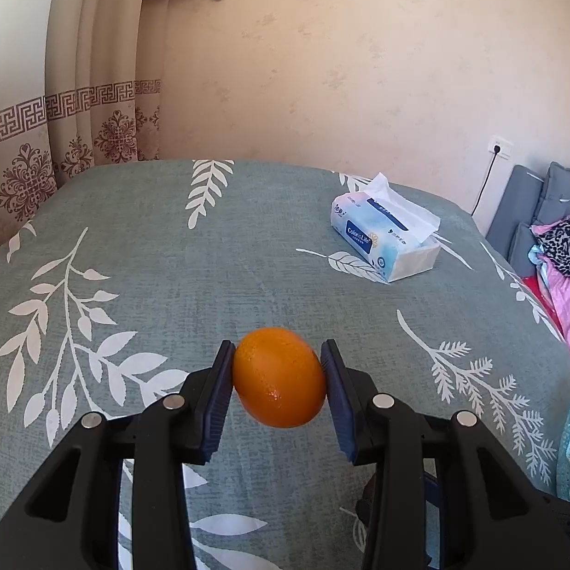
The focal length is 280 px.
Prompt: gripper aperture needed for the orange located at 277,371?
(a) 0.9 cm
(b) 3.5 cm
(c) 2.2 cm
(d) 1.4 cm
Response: b

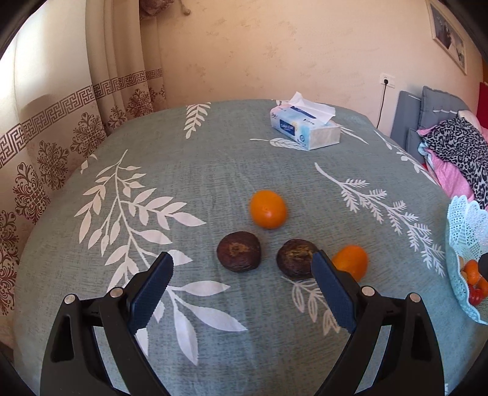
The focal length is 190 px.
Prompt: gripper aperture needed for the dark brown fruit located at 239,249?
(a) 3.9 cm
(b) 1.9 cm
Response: a

